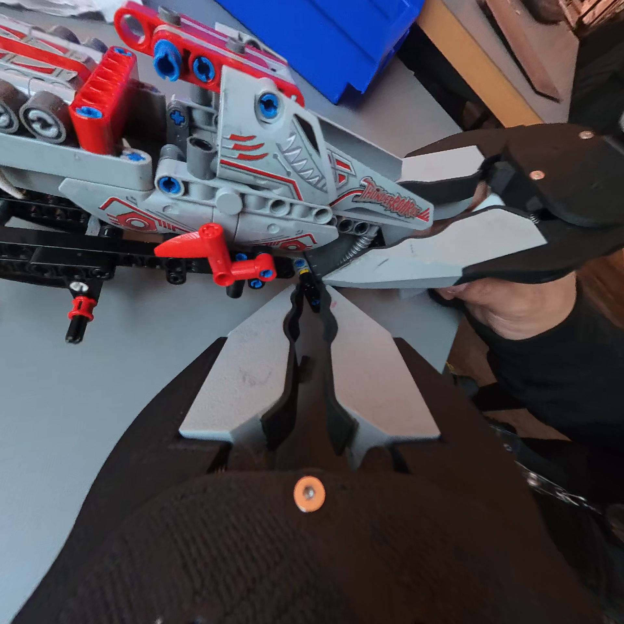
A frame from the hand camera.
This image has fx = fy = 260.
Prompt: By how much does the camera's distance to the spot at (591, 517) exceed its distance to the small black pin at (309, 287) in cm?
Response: Roughly 5.0 centimetres

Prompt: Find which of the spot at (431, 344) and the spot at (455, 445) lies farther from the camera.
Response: The spot at (431, 344)

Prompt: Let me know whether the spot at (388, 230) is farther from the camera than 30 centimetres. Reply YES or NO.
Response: NO

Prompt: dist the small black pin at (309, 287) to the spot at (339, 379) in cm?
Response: Roughly 6.8 centimetres

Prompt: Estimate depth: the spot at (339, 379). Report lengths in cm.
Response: Roughly 7.8 centimetres

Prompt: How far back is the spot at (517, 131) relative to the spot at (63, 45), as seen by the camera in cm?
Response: Roughly 7.4 centimetres

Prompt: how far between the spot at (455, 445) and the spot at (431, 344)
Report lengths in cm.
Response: Roughly 16.4 centimetres

